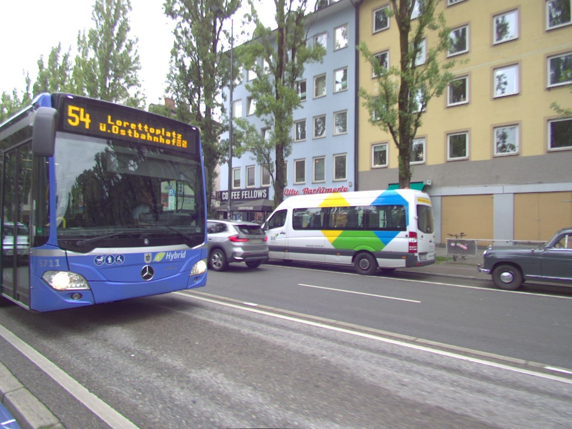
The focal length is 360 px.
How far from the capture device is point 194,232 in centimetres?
587

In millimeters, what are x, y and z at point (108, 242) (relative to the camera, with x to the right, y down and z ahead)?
(-2430, 367, 4719)

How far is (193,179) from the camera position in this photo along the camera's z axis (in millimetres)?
5996

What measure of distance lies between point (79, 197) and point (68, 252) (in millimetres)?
3900

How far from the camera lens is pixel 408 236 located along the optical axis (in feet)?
33.7

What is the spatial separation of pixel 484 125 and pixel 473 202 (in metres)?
4.00

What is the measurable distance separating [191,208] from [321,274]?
6.30m

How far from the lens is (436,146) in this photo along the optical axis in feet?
68.6

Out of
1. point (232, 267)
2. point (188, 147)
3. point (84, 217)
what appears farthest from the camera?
point (232, 267)

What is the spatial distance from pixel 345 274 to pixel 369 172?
44.1 ft

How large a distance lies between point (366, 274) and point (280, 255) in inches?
104

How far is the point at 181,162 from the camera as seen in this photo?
5.94m

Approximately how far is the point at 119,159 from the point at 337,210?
25.7 feet

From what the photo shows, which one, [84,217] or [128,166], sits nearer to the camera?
[128,166]

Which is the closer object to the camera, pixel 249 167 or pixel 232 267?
pixel 232 267

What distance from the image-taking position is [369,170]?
23.4m

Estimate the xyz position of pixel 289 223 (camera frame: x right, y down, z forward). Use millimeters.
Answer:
(92, 316, 12856)

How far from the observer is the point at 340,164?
2881 cm

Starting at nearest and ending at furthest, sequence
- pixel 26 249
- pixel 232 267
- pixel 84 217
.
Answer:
pixel 26 249, pixel 84 217, pixel 232 267

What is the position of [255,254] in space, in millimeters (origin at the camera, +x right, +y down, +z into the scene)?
(-881, 1122, 10208)

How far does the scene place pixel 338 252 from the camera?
11587 millimetres

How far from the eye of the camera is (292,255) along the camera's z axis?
498 inches

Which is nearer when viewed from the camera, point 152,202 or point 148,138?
point 148,138
